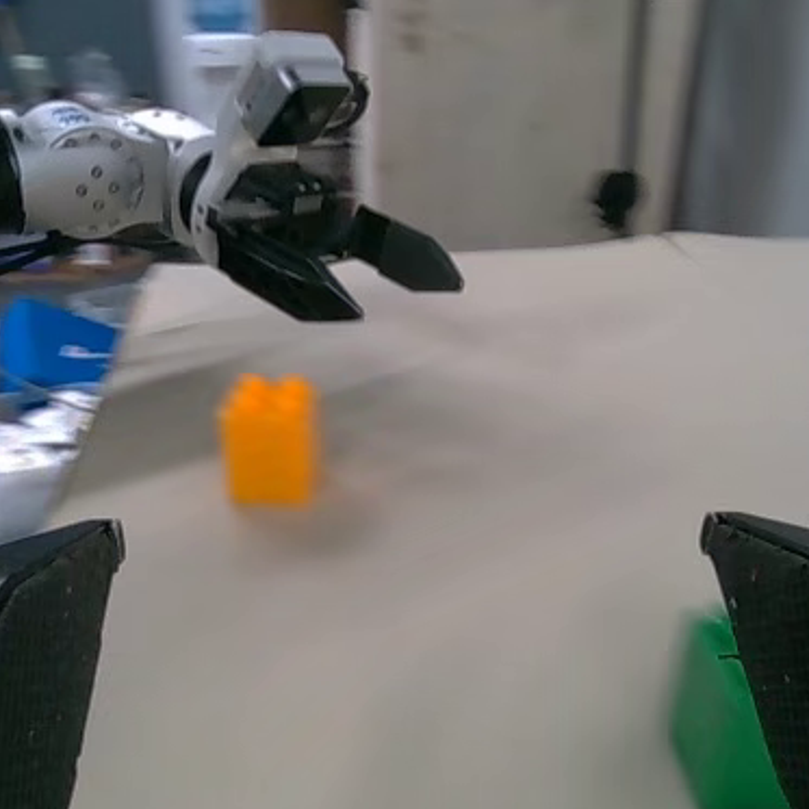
If you had to point to where the orange-yellow cube @ (267, 413) isn't, would you point left or right of centre?
right

In a top-to-bottom list of what's in the photo, would the orange-yellow cube @ (267, 413) be placed after the green cube @ (716, 732)?
no

To push the orange-yellow cube @ (267, 413) away from the green cube @ (716, 732), which side of the orange-yellow cube @ (267, 413) does my hand go on, left or right, from the camera's view?
right

After a pan to centre the green cube @ (716, 732) that stops halfway, on which side of centre does the green cube @ (716, 732) remain, right or left?
right

If a scanner read this picture from top to bottom, which of the orange-yellow cube @ (267, 413) or the green cube @ (716, 732) would get scanned last?
the green cube

